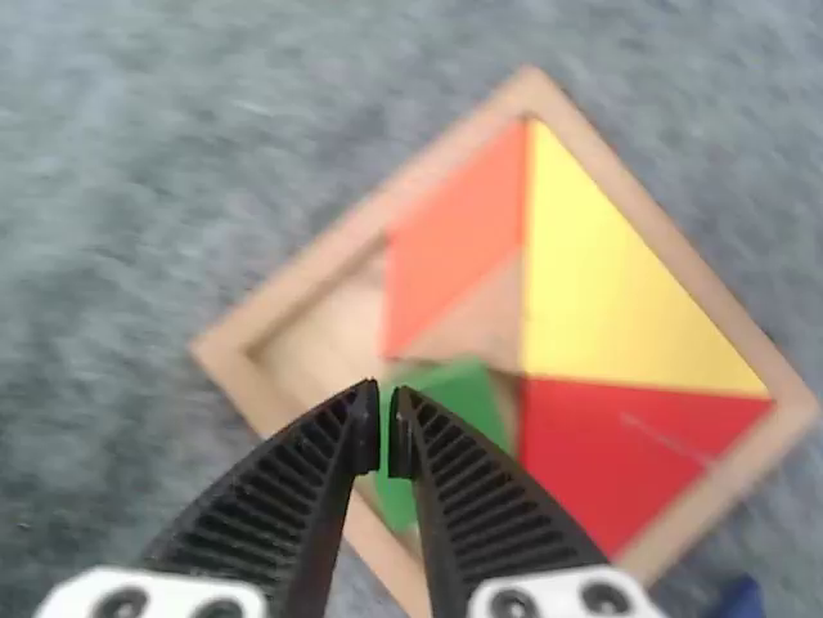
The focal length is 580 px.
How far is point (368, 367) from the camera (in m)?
0.164
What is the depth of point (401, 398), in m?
0.120
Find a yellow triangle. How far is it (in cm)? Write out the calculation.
Location: (610, 316)
Opposite edges: (522, 363), (652, 254)
Size in pixels = √((652 - 522)² + (363 - 254)²) = 170 px
Real size ≈ 4.6 cm
Distance = focal length × real size / size in pixels = 580 × 4.6 / 170 = 15.7 cm
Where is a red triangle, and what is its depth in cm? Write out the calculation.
Location: (615, 451)
Opposite edges: (634, 534), (647, 389)
Size in pixels = √((647 - 634)² + (534 - 389)²) = 146 px
Real size ≈ 3.8 cm
Distance = focal length × real size / size in pixels = 580 × 3.8 / 146 = 15.1 cm
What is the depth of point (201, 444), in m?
0.157
